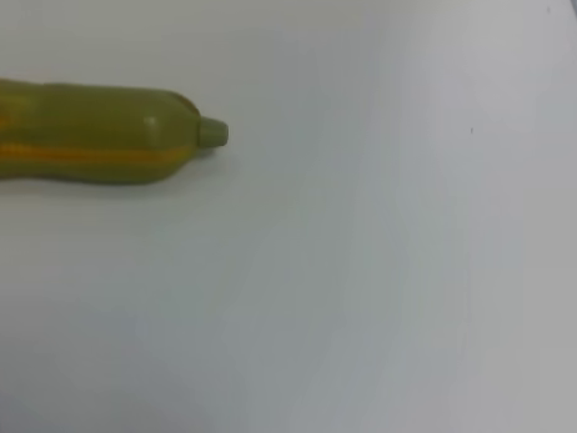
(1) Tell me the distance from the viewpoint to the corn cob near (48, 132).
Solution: About 385mm.
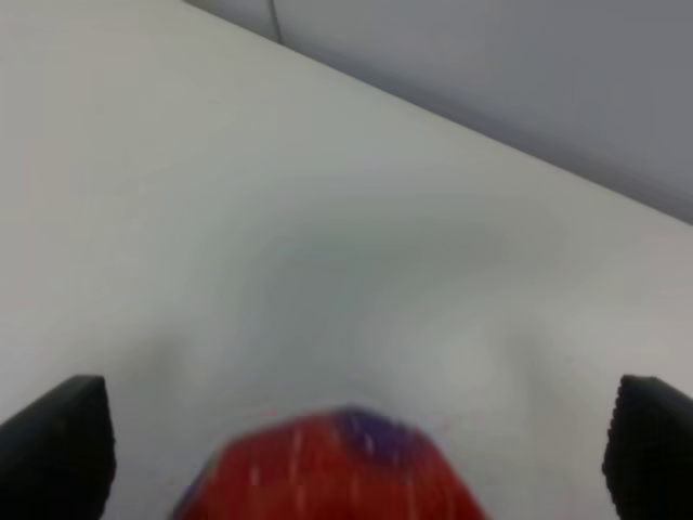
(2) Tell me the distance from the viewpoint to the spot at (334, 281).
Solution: About 209mm.
